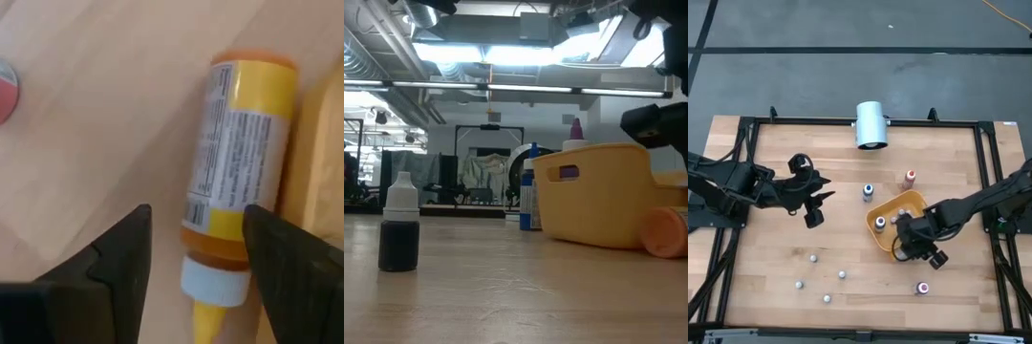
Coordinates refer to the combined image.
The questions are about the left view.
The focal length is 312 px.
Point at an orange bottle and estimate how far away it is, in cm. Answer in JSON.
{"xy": [235, 172], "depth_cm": 11.4}
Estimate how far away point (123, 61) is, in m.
0.147
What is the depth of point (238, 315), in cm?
14.4
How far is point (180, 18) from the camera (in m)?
0.145
